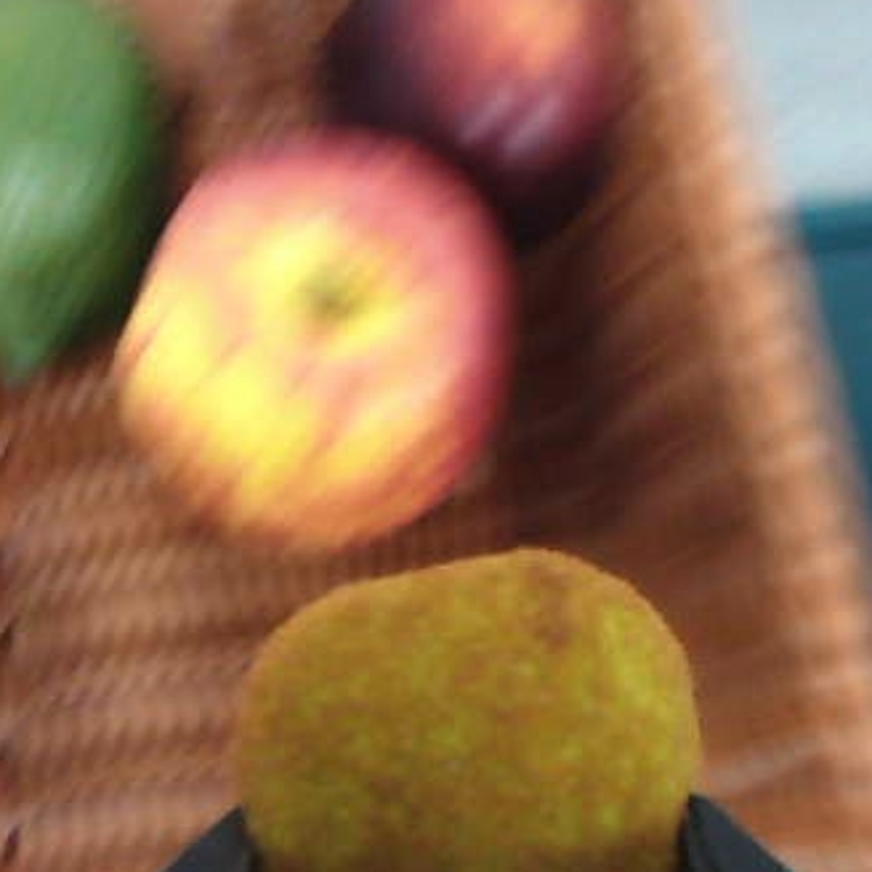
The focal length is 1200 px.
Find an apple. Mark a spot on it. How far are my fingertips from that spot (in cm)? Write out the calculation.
Where the fingertips would meet: pixel (484, 840), depth ≈ 12.3 cm
Apple: pixel (315, 349), depth ≈ 20.2 cm
Ahead = object depth − fingertip depth = 20.2 − 12.3 = 7.9 cm
Right of the fingertips ≈ -2.8 cm
Down from the fingertips ≈ -6.3 cm
Total distance = √(ahead² + right² + down²) = √(7.9² + (-2.8)² + (-6.3)²) = 10.5 cm
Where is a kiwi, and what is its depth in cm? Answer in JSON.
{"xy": [469, 732], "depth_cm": 11.2}
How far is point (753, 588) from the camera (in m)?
0.23
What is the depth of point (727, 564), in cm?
23.5
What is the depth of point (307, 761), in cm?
11.5
